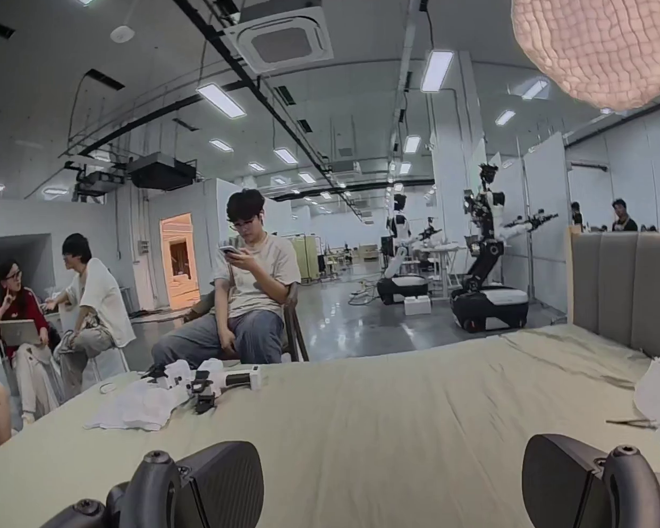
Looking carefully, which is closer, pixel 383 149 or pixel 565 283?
pixel 565 283

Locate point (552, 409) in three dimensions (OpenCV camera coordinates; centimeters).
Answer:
(44.0, 28.9, 44.2)

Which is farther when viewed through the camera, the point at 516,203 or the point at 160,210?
the point at 160,210

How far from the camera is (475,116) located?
17.835ft

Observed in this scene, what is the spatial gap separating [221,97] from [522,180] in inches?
173.80

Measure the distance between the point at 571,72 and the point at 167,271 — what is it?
8.365 meters

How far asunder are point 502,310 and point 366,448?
225.8 centimetres

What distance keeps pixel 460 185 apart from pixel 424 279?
2.763 metres

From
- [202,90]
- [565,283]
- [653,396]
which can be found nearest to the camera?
[653,396]

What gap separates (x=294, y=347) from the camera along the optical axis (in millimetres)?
1414

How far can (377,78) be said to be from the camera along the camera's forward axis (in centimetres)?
609.8

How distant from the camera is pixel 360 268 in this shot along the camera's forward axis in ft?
24.636

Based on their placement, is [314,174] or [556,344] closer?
[556,344]

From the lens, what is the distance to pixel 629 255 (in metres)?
0.554

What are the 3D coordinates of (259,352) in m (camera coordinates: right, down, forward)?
(-0.280, 0.329, 1.124)

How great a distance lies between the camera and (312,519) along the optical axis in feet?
1.078

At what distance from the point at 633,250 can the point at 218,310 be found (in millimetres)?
1722

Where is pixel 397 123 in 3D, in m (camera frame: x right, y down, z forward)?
(1.519, -3.550, 6.983)

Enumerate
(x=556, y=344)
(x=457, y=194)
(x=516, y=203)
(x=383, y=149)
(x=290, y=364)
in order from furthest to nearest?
1. (x=383, y=149)
2. (x=457, y=194)
3. (x=516, y=203)
4. (x=290, y=364)
5. (x=556, y=344)

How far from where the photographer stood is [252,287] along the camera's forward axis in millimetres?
1613

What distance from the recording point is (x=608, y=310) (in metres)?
0.649

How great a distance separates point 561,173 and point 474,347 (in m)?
2.268

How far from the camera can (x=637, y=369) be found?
16.84 inches
